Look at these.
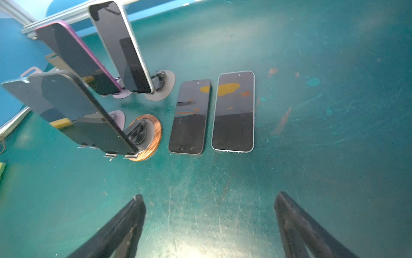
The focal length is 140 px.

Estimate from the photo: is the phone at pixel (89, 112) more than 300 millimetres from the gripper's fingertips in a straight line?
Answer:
Nope
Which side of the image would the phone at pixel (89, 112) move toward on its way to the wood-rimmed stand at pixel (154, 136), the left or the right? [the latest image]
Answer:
right
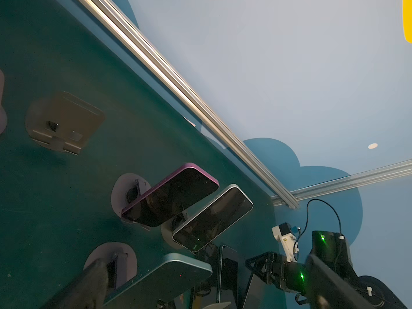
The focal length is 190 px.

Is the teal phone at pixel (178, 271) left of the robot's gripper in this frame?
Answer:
Yep
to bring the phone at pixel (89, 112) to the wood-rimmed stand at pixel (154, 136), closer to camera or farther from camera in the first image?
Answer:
farther
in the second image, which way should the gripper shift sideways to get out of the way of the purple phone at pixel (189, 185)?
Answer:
right
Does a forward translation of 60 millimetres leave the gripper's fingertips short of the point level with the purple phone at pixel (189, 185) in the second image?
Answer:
Yep
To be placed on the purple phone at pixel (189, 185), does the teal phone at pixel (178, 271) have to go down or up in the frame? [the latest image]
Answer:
up
